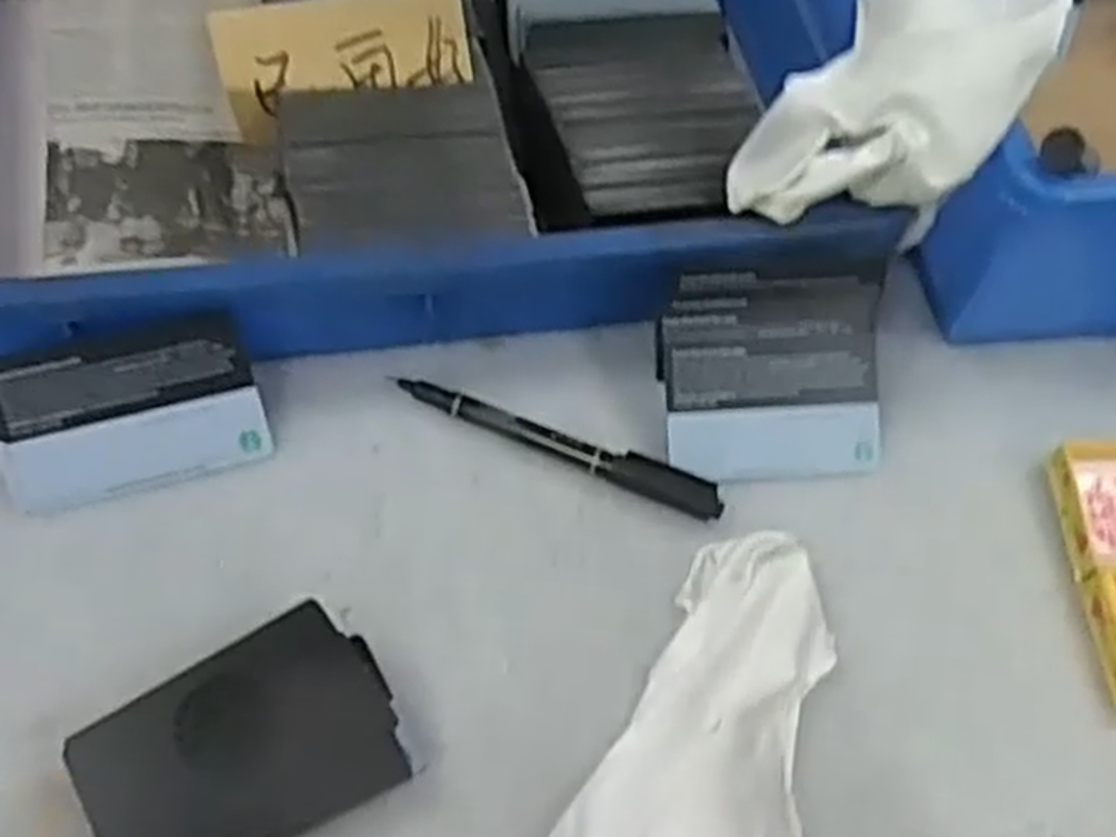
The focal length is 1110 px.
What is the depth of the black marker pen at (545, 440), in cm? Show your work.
Edge pixels: (400, 379), (725, 507)
Actual size across the line of sight ≈ 13.2 cm
Size in pixels = √((725 - 400)² + (507 - 379)²) = 349 px
Distance = focal length · actual size / size in pixels = 1110 · 13.2 / 349 = 42.0 cm
